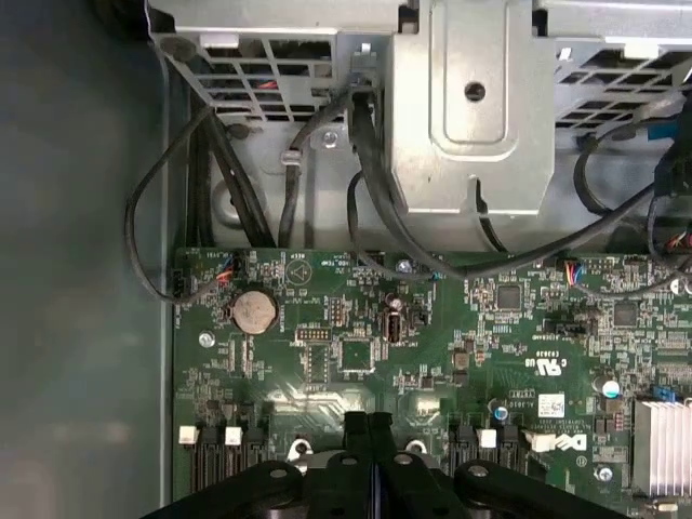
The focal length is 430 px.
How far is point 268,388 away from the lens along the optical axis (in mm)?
207

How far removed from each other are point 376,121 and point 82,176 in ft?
0.32

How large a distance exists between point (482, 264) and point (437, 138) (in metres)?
0.09

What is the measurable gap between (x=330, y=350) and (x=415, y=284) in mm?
52

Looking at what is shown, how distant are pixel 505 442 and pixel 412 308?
0.07 meters

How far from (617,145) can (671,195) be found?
7.9cm

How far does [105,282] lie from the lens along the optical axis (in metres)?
0.15

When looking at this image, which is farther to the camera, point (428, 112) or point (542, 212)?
point (542, 212)

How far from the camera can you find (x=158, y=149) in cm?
19.1

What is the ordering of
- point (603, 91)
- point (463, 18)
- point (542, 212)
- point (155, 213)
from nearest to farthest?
point (463, 18), point (603, 91), point (155, 213), point (542, 212)

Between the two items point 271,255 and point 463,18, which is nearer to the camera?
point 463,18

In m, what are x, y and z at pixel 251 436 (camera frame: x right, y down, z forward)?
(-0.041, 0.077, 0.191)

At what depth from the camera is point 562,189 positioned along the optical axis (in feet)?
0.73

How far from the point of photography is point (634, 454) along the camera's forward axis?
21.0 centimetres

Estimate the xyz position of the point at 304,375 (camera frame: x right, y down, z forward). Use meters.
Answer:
(-0.019, 0.054, 0.207)

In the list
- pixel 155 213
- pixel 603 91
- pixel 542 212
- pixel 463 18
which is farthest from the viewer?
pixel 542 212

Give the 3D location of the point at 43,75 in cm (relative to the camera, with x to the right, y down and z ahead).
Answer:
(-8.2, -5.2, 11.6)

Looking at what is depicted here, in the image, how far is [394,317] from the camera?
19.6 centimetres

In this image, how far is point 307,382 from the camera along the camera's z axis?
20.7cm

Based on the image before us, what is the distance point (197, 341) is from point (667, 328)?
0.23 meters

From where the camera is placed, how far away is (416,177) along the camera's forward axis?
12.5 cm

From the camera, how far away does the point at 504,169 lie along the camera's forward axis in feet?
0.41

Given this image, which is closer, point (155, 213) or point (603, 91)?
point (603, 91)
